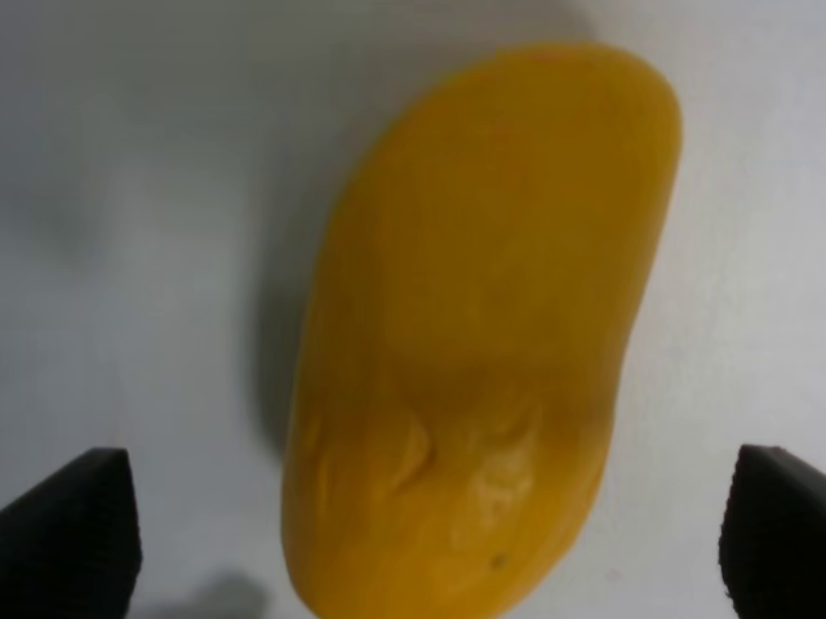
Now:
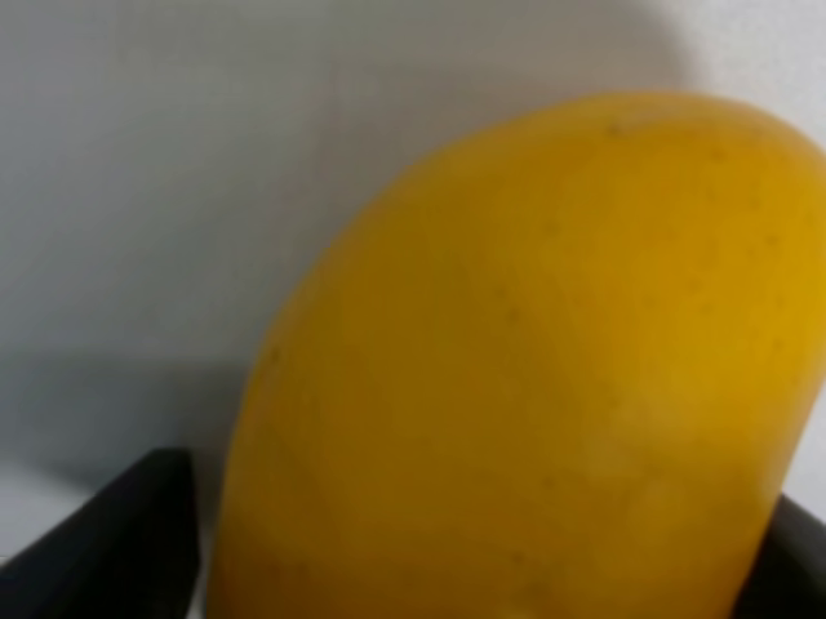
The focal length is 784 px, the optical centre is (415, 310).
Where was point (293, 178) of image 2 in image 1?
[351, 133]
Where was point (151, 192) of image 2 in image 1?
[259, 144]
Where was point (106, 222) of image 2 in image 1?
[228, 164]
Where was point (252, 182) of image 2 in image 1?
[324, 136]
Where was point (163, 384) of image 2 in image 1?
[260, 279]
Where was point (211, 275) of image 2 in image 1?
[295, 200]
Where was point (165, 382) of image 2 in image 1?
[262, 277]
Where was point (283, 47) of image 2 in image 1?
[347, 46]
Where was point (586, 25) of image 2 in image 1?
[538, 30]
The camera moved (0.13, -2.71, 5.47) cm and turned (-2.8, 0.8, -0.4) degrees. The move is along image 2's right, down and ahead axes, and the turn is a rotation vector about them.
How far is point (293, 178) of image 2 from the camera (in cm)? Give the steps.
Same point in image 1: (351, 133)
Lens distortion: small
Without the rotation = (351, 133) rotated by (2.8, -0.8, 0.4) degrees = (340, 92)
Parallax in y = 92 - 178 = -86 px
Pixels from centre = 92 - 310 = -218 px
Depth = (focal length × move down - pixels from centre × move ahead) / parallax = (784 × (-2.71) - (-218) × 5.47) / (-86) = (-2124.64 - (-1192.46)) / (-86) = -932.18 / (-86) = 10.8 cm
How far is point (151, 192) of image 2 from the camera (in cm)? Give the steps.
Same point in image 1: (259, 144)
Lens distortion: small
Without the rotation = (259, 144) rotated by (2.8, -0.8, 0.4) degrees = (247, 102)
Parallax in x = 247 - 151 = 96 px
Pixels from centre = 247 - 415 = -168 px
Depth = (focal length × move right - pixels from centre × move ahead) / parallax = (784 × 0.13 - (-168) × 5.47) / 96 = (101.92 - (-918.96)) / 96 = 1020.88 / 96 = 10.6 cm
